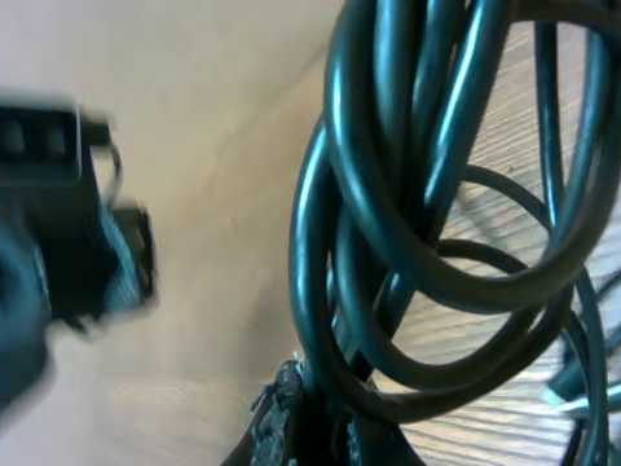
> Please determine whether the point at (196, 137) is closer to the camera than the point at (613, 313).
no
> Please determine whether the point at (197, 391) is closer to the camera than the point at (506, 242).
no
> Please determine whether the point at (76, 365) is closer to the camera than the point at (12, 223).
no
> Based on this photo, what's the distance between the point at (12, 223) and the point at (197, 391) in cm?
42.1
